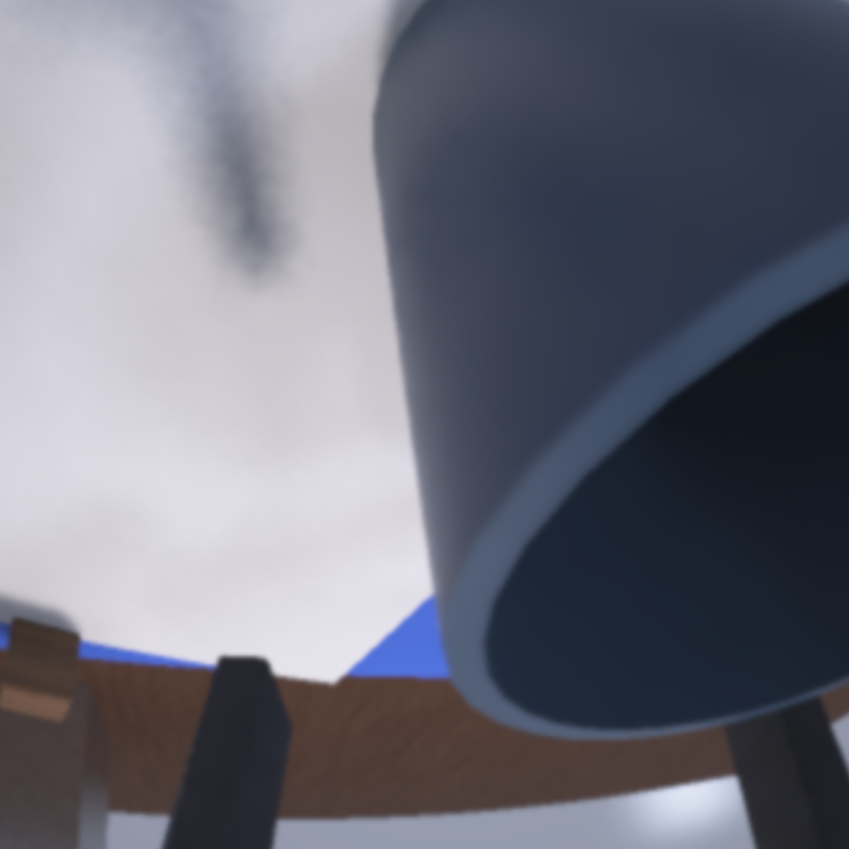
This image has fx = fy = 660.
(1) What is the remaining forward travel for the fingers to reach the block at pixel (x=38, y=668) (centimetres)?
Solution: 5.1
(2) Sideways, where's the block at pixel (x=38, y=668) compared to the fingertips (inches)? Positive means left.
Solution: 6.0
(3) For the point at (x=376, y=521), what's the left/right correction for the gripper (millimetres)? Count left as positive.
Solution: 32
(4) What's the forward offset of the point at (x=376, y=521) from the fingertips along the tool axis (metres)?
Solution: 0.076
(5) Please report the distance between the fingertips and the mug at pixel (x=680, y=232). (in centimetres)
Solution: 9.1
